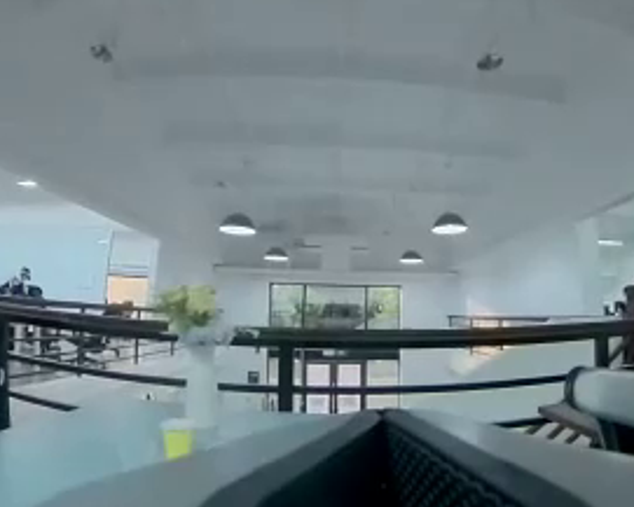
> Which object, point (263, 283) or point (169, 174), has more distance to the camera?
The more distant is point (263, 283).
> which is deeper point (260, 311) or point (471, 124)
Point (260, 311) is deeper.
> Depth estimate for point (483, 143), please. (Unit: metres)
About 4.58 m.
